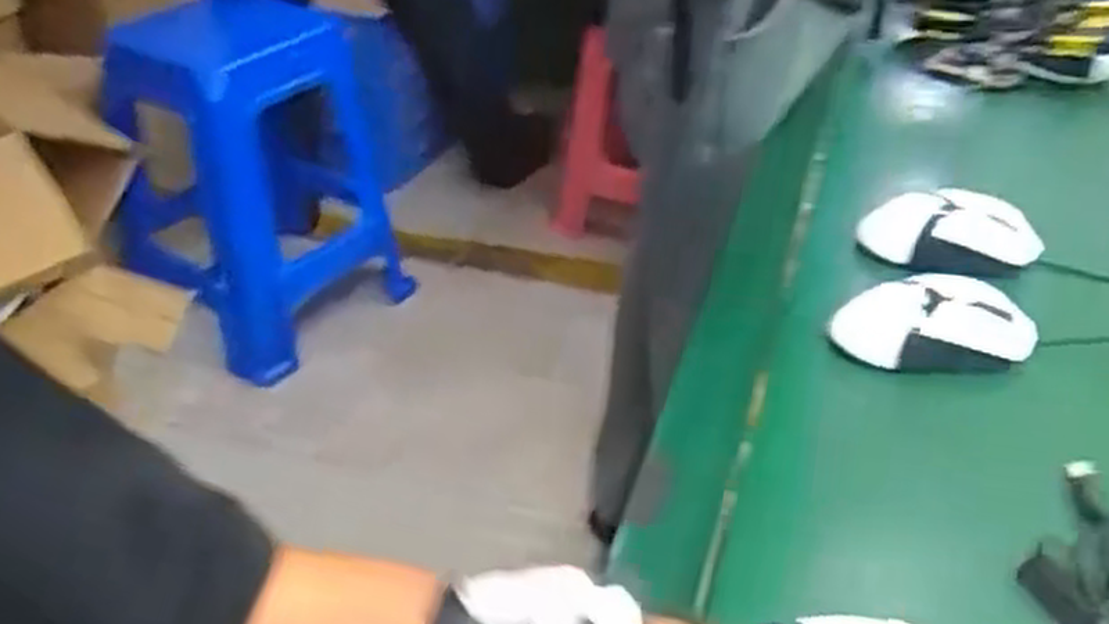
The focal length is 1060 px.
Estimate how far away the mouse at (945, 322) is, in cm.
68.5
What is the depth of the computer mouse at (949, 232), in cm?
77.9
